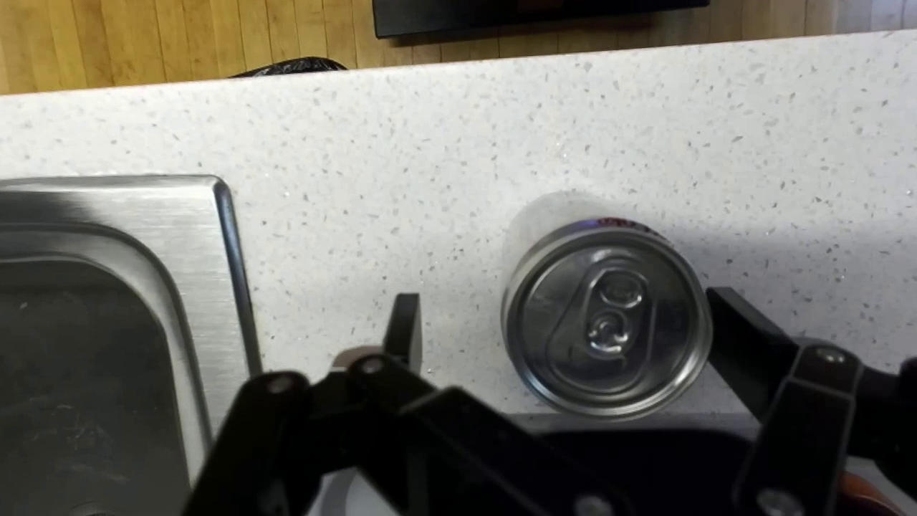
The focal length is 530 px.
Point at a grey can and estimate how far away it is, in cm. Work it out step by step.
Location: (606, 323)
Endpoints: (502, 302), (709, 311)
Span in the image = √((709 − 502)² + (311 − 302)²) = 207 px
Actual span ≈ 5.5 cm
Depth = focal length × actual span / span in the image = 530 × 5.5 / 207 = 14.1 cm
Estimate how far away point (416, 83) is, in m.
0.228
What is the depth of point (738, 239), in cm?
23.1
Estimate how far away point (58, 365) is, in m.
0.272
